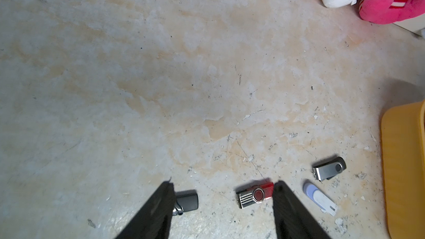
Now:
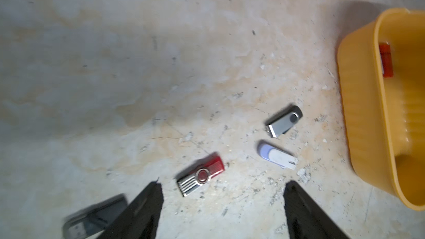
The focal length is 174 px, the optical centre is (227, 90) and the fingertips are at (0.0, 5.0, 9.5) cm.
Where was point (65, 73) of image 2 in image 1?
[179, 87]
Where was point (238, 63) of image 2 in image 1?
[297, 109]
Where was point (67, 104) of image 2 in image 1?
[175, 109]
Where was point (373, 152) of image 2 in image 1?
[413, 222]
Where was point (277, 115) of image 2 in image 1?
[323, 161]
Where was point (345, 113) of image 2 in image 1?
[385, 177]
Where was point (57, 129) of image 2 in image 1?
[165, 125]
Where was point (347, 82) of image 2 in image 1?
[389, 148]
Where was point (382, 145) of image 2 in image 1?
[424, 216]
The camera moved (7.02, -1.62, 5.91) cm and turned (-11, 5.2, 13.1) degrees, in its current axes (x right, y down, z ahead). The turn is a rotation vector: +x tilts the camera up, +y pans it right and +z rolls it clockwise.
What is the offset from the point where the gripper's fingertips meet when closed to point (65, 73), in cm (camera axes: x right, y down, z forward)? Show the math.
Match in image 1: (179, 87)
Lens distortion: small
Corrected for the turn = (179, 87) rotated by (11, -5.2, -13.1) degrees = (157, 66)
Disparity in x = 157 - 65 = 92 px
Pixels from centre = 157 - 227 = -70 px
Depth = (focal length * move right - pixels from centre * move ahead) / disparity = (174 * 7.02 - (-70) * 5.91) / 92 = (1221.48 - (-413.7)) / 92 = 1635.18 / 92 = 17.8 cm
Right of the camera = (x - centre x) * depth / focal length = (65 - 227) * 17.8 / 174 = -16.6 cm
Down from the camera = (y - centre y) * depth / focal length = (73 - 90) * 17.8 / 174 = -1.7 cm
From the fingertips = (right, down, depth) - fingertips = (-16.6, -1.7, 17.8) - (0.0, 5.0, 9.5) = (-16.6, -6.7, 8.3) cm
Between the fingers? no
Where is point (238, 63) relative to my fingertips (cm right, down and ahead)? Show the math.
Match in image 1: (297, 109)
Lens distortion: small
Corrected for the turn = (297, 109) rotated by (11, -5.2, -13.1) degrees = (278, 61)
Disparity in x = 278 - 238 = 40 px
Pixels from centre = 278 - 227 = 51 px
Depth = (focal length * move right - pixels from centre * move ahead) / disparity = (174 * 7.02 - 51 * 5.91) / 40 = (1221.48 - 301.41) / 40 = 920.07 / 40 = 23.0 cm
Right of the camera ~ 1.5 cm
Down from the camera ~ -3.4 cm
From the fingertips = (right, down, depth) - fingertips = (1.5, -3.4, 23.0) - (0.0, 5.0, 9.5) = (1.5, -8.4, 13.5) cm
Between the fingers? no
